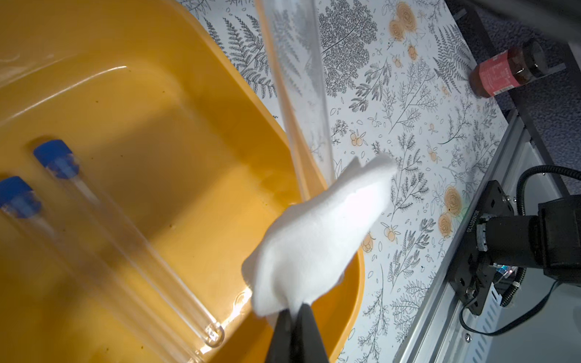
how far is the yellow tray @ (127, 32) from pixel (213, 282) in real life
167 mm
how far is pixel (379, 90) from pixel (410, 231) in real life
167 mm
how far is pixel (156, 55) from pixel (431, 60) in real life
389 mm
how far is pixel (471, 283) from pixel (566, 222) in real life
120 mm
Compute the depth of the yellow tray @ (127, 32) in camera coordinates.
153 mm
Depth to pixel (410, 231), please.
298 mm
